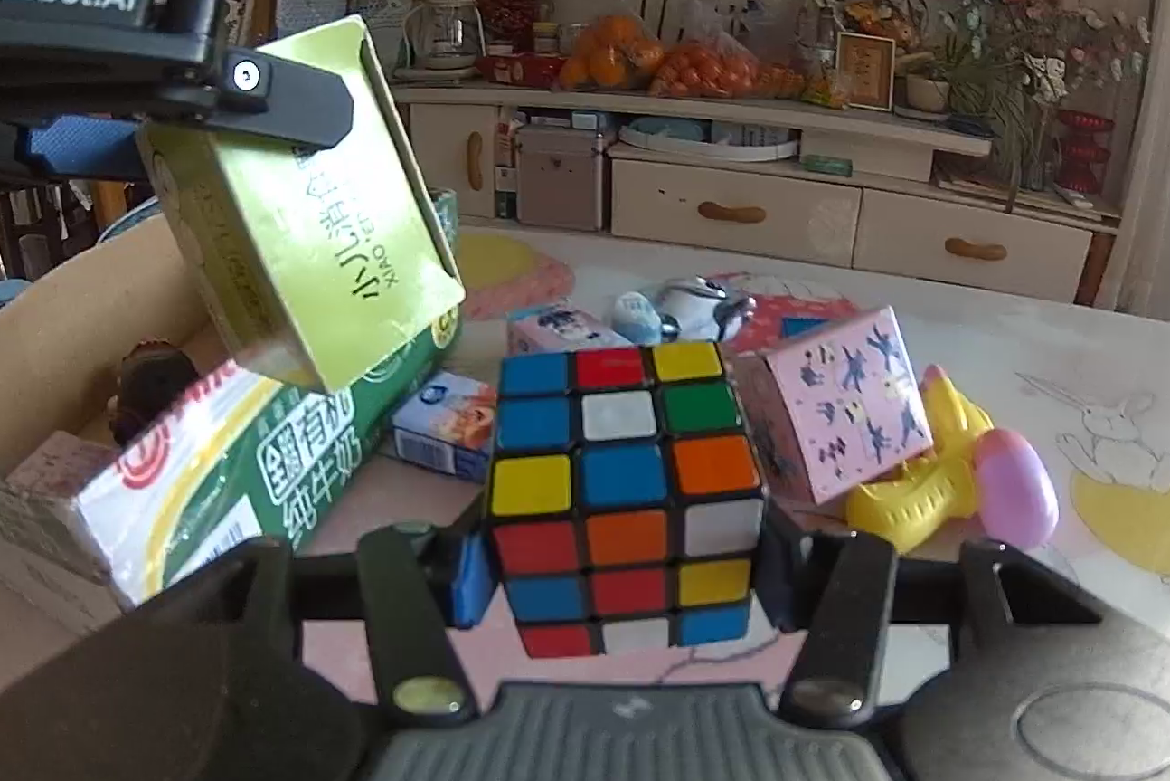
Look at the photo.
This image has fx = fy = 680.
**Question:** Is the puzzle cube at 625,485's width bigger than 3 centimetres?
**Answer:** yes

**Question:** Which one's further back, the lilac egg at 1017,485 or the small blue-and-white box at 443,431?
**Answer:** Depth comparison of the lilac egg at 1017,485 and the small blue-and-white box at 443,431: the farther is the small blue-and-white box.

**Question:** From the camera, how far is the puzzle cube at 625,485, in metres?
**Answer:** The depth of the puzzle cube at 625,485 is 0.103 metres.

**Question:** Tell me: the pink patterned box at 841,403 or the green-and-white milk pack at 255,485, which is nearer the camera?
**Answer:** Looking at the pink patterned box at 841,403 and the green-and-white milk pack at 255,485, the camera sits closer to the green-and-white milk pack.

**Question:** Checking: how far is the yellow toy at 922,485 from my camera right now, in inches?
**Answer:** Relative to the camera, the yellow toy at 922,485 sits at a depth of 10.6 inches.

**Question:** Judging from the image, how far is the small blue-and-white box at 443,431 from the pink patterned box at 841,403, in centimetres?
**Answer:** A string stretched from the small blue-and-white box at 443,431 to the pink patterned box at 841,403 would measure 18.1 centimetres.

